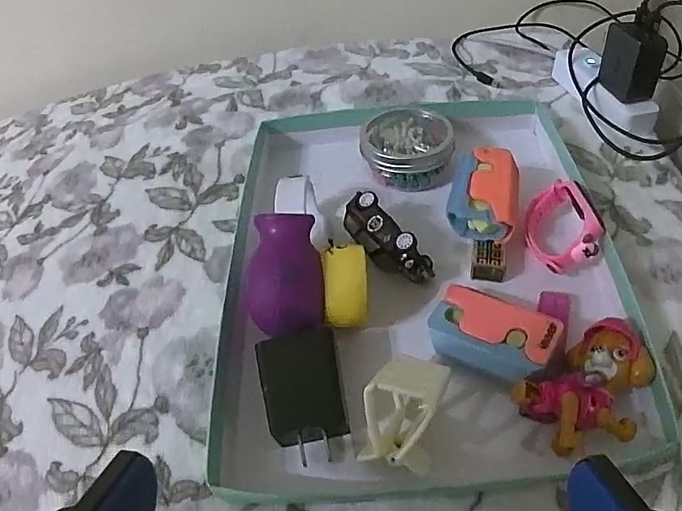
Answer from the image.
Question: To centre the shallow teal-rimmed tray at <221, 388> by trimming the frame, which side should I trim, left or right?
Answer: Right

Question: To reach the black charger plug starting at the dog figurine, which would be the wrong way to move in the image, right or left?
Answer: Right

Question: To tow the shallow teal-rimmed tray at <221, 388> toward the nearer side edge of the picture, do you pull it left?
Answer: Yes

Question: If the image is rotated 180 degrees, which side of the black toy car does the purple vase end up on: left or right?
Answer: Right

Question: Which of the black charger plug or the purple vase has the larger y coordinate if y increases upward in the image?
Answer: The purple vase

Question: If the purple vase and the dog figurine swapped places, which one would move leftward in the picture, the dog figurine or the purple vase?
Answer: The dog figurine

